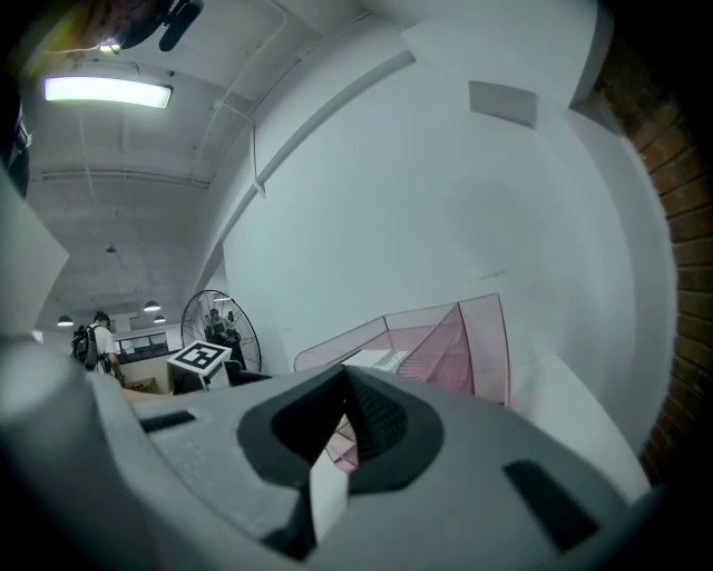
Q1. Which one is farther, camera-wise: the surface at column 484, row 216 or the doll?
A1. No doll in this image.

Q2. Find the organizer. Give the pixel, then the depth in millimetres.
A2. column 469, row 346, 344 mm

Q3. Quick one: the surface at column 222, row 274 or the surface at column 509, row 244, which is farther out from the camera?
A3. The surface at column 222, row 274.

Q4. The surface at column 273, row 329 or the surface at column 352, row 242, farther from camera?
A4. The surface at column 273, row 329.

